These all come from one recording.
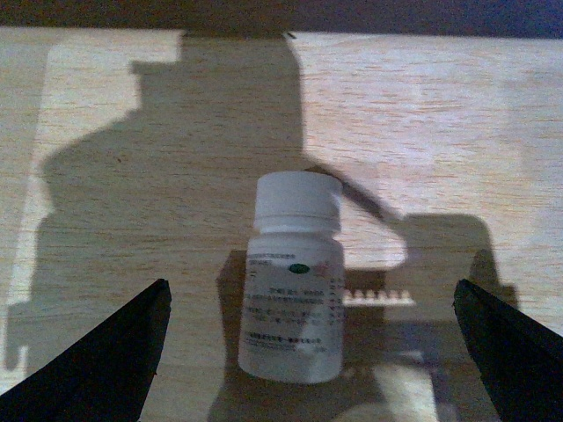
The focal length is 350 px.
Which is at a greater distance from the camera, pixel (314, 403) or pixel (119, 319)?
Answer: Looks like pixel (314, 403).
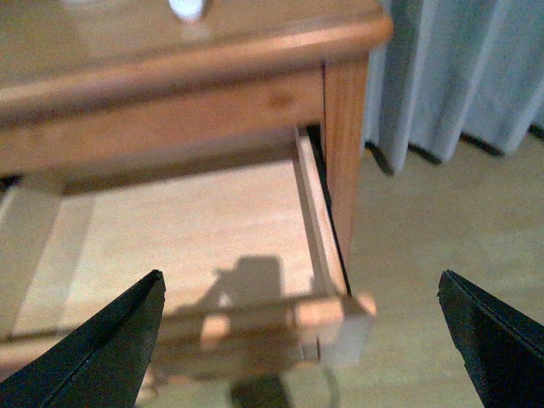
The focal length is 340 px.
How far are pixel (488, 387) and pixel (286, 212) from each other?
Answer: They're about 325 millimetres apart.
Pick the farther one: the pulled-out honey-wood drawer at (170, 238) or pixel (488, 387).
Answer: The pulled-out honey-wood drawer at (170, 238).
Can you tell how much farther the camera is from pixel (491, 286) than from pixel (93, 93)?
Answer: Around 369 millimetres, I think.
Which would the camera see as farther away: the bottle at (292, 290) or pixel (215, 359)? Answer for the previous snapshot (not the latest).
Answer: Pixel (215, 359), I'd say.
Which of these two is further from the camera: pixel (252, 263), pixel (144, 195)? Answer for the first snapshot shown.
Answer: Pixel (144, 195) sits farther back.
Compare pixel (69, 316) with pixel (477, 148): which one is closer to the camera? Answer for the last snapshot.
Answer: Should be pixel (69, 316).
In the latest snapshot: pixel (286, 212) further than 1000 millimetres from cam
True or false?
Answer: False.
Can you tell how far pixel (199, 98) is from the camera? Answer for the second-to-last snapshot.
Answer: I'd estimate 138 millimetres.
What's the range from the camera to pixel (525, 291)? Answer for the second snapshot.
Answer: It's 636 millimetres away.
